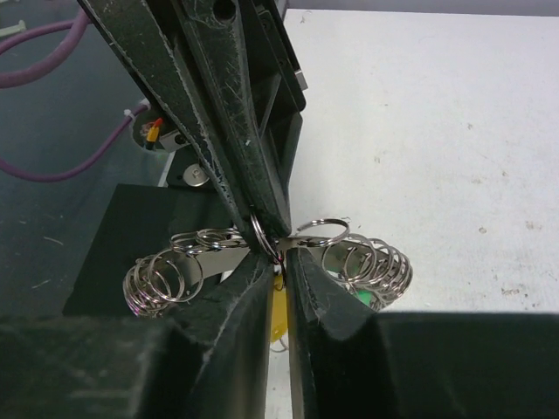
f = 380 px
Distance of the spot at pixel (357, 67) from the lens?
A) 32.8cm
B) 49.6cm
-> B
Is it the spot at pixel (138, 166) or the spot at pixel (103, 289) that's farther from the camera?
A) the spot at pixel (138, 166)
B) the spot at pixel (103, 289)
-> A
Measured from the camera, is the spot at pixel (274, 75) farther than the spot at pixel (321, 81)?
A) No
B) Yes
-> A
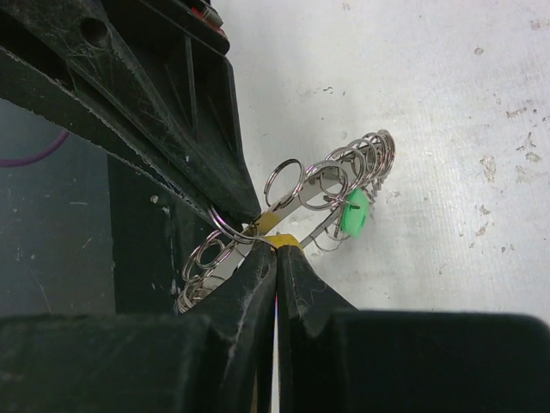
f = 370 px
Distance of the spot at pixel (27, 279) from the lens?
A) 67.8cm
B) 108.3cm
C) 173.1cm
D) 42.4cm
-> D
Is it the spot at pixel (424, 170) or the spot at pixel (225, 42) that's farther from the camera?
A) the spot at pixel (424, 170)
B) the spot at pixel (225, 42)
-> A
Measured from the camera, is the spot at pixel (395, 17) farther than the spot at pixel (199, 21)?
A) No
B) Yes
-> B
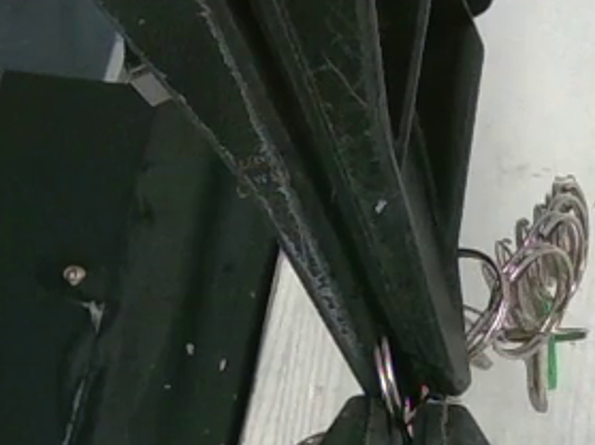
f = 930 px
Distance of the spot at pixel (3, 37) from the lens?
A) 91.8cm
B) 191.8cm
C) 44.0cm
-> C
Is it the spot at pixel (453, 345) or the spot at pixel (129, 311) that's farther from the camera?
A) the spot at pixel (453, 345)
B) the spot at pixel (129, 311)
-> B
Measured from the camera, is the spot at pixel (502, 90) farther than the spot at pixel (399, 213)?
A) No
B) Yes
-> B
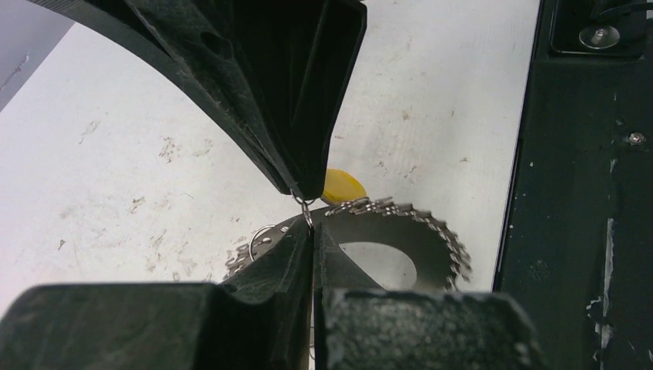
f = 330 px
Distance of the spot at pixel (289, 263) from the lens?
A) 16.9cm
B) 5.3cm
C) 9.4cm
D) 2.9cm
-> C
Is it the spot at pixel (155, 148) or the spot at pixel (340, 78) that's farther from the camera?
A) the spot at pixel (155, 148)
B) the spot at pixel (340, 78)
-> A
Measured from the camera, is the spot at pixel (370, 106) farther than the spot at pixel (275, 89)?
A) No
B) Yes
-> B
